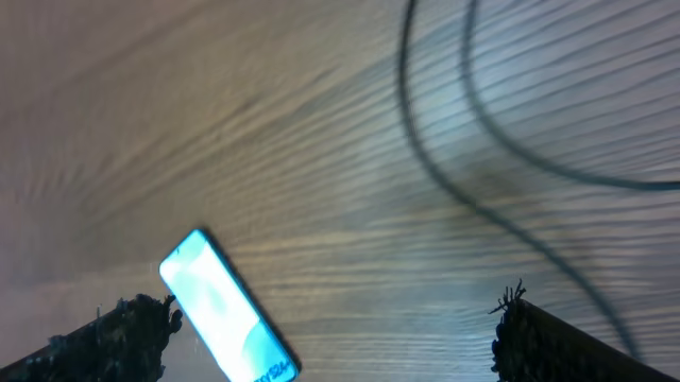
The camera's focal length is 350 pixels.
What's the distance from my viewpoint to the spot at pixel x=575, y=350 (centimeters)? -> 6.7cm
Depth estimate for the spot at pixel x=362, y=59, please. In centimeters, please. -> 24.7cm
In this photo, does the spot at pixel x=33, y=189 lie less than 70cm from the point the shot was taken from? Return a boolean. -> True
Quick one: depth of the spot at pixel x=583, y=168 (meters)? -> 0.206m
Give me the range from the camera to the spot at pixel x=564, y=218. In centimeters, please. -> 21.3cm
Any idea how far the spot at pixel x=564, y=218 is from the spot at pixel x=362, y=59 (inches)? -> 6.6in
